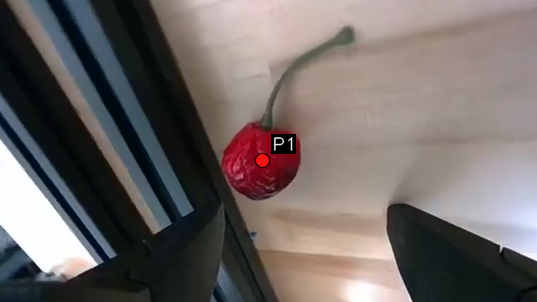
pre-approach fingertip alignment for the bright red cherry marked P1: left: 1.1 centimetres, up: 2.1 centimetres
